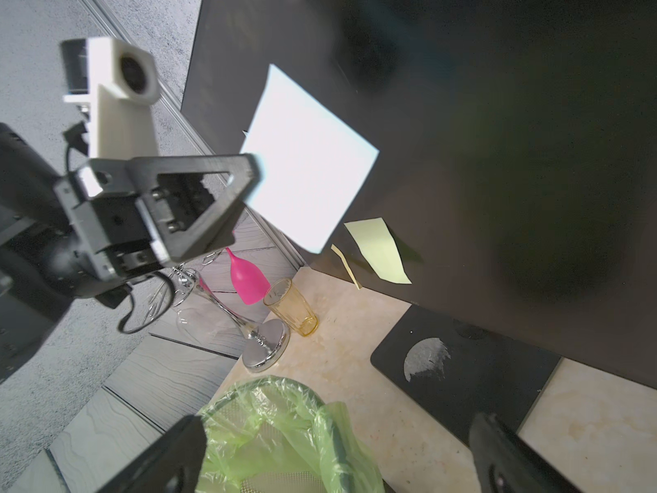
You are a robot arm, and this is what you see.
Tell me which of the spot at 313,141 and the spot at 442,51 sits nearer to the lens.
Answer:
The spot at 442,51.
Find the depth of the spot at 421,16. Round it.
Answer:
0.12 metres.
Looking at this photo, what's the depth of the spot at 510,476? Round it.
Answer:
0.07 metres.
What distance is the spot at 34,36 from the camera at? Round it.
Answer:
0.57 metres.
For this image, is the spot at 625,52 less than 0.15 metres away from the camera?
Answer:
Yes.
